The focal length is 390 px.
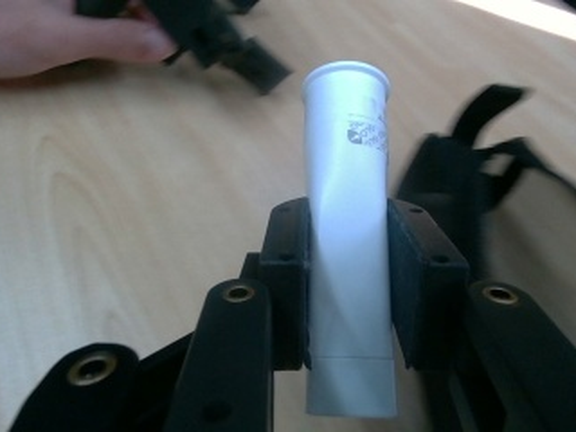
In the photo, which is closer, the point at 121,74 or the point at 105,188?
the point at 105,188

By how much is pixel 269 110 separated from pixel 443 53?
0.164 metres

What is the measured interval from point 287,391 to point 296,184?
0.112 metres

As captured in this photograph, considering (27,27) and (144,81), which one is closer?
(27,27)

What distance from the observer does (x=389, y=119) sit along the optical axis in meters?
0.266

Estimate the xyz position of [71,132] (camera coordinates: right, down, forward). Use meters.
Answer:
(-0.127, -0.049, 0.234)

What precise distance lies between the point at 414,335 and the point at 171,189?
17.2 centimetres

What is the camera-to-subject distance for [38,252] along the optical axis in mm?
193

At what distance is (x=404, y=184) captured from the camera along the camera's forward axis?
0.179 meters

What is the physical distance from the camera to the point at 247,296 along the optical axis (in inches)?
2.87

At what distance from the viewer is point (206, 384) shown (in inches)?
2.07

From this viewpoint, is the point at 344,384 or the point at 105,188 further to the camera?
the point at 105,188

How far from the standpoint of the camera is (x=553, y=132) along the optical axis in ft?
0.910

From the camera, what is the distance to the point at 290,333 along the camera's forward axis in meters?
0.077

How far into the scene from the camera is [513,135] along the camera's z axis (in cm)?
27.0

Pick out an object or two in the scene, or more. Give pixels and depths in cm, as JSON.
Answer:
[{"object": "white tube", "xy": [350, 224], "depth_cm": 9.4}]

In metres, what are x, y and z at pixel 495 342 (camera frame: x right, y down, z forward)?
(0.032, 0.019, 0.058)

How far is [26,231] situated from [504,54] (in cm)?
36.7
